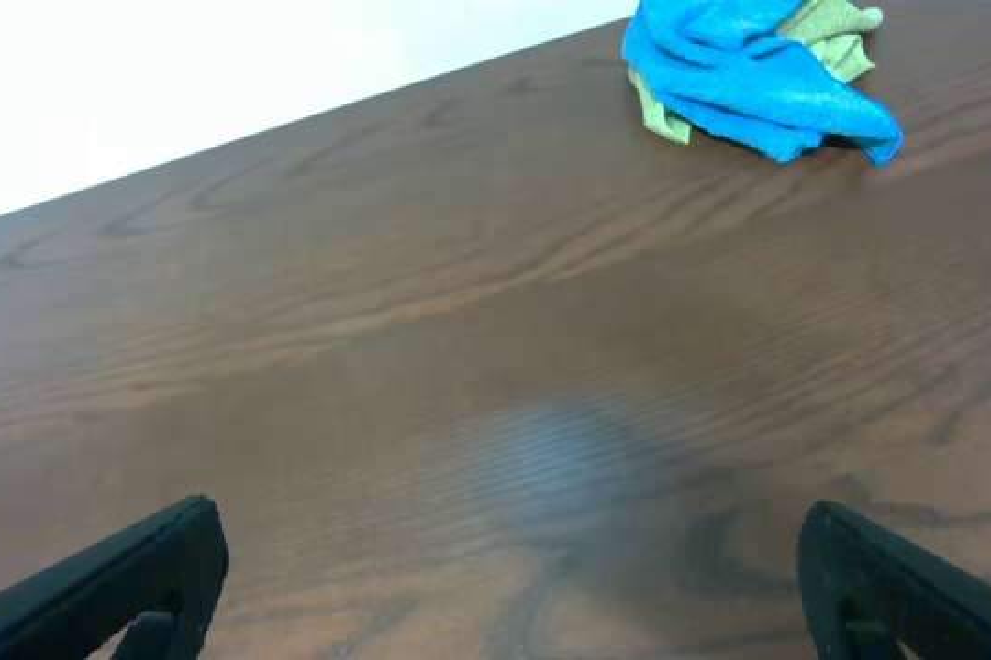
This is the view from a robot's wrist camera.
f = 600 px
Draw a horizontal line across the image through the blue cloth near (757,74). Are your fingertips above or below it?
below
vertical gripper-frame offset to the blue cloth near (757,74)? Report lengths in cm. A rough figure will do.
up 6 centimeters
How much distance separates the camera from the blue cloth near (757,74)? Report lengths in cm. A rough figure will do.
43 centimeters
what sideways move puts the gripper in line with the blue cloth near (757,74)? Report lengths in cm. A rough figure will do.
right 18 centimeters
